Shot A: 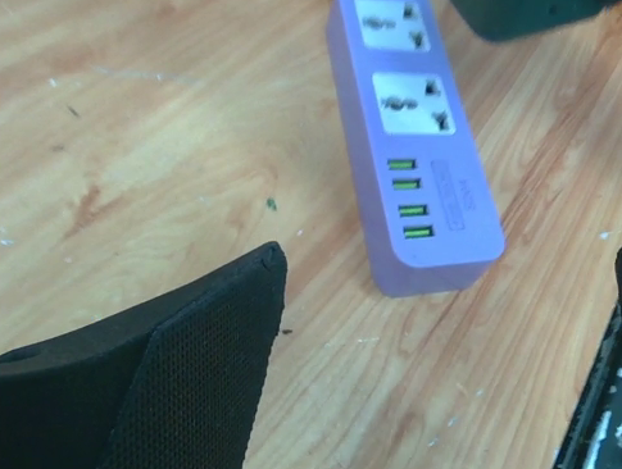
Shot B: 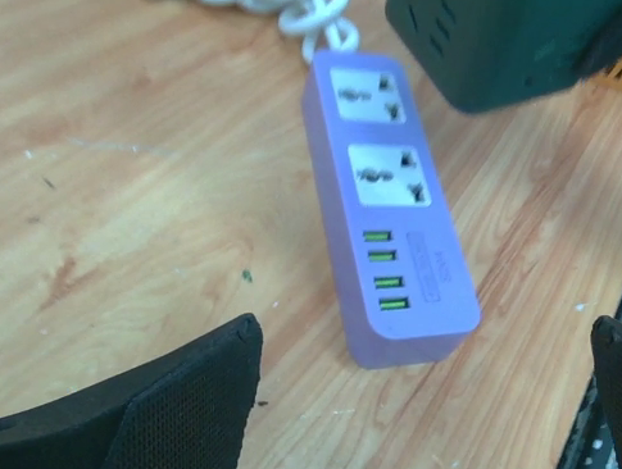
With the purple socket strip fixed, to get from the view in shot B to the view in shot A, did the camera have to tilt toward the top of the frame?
no
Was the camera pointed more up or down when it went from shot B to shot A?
down
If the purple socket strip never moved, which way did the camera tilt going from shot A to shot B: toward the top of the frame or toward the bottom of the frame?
toward the top of the frame
